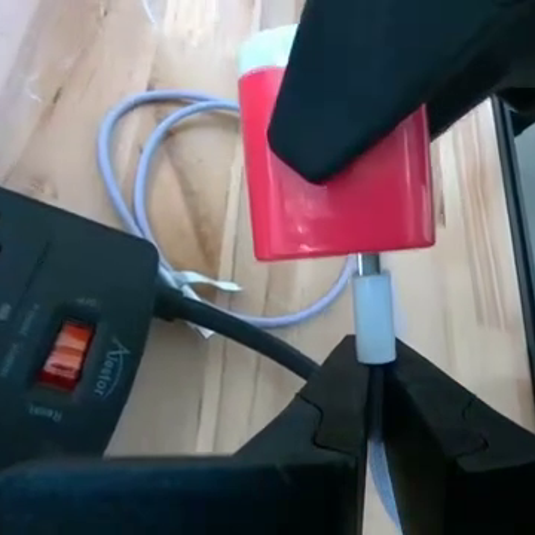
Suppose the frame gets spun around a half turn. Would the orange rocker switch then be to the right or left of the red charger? right
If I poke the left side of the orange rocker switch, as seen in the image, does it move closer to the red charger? yes
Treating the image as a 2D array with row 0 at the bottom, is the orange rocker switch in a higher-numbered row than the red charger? no
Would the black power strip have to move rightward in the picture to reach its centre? yes
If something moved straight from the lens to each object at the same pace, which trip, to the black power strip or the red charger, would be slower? the black power strip
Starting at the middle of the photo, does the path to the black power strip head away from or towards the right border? away from
